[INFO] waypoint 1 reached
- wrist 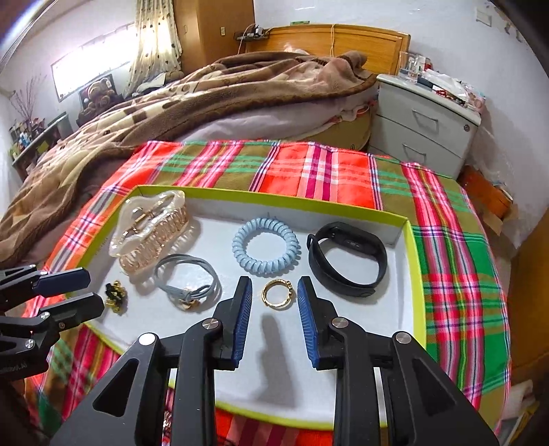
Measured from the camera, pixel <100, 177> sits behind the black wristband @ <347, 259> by 20.0 cm.
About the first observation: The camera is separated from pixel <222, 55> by 134.5 cm.
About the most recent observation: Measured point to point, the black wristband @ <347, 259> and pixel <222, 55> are 202.5 cm apart.
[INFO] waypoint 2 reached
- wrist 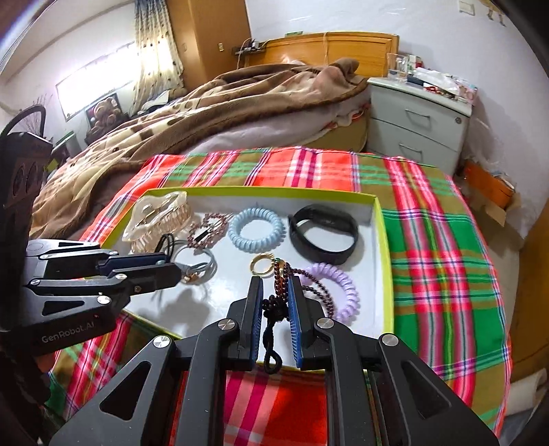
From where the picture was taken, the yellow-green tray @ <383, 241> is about 14.5 cm away.
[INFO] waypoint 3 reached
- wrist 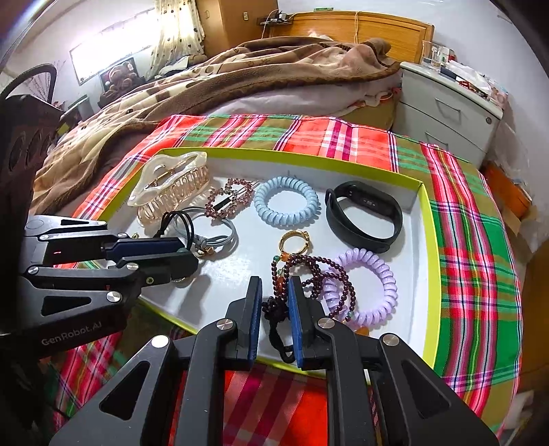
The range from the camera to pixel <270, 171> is 19.0 cm.
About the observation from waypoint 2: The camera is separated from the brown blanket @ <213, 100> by 86.6 cm.
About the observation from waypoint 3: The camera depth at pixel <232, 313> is 8.7 cm.
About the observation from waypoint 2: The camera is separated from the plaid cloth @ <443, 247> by 16.1 cm.
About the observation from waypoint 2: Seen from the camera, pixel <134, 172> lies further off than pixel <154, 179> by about 12.0 cm.
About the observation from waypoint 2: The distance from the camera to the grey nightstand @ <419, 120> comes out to 52.9 cm.
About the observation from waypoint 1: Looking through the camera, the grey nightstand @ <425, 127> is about 51.7 cm away.
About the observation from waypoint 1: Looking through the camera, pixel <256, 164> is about 25.4 cm away.
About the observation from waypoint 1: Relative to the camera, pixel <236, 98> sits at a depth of 47.6 cm.
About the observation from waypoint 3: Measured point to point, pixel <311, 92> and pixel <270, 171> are 43.4 cm apart.
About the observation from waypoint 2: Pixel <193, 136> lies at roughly 49.0 cm from the camera.
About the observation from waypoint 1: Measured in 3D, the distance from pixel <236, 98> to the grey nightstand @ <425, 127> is 62.1 cm.
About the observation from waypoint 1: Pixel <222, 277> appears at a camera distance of 15.9 cm.
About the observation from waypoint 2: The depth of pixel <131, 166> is 43.0 cm.
